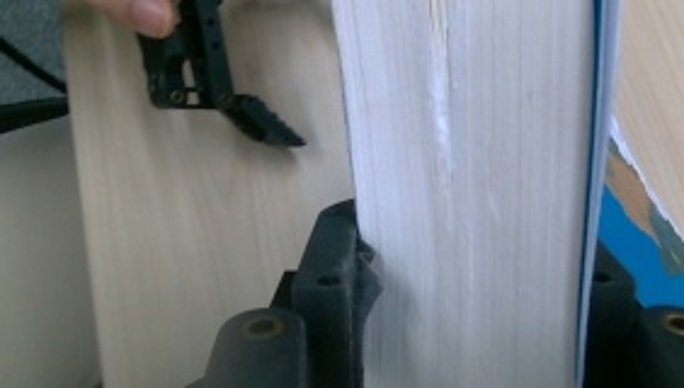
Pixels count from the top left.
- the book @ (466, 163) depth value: 81 mm.
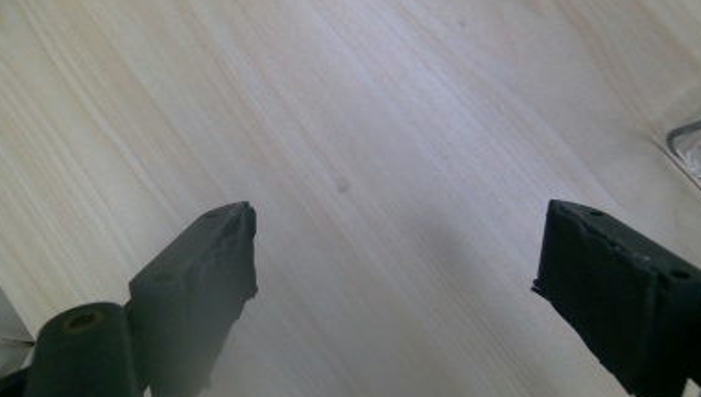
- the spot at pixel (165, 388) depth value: 69 mm.
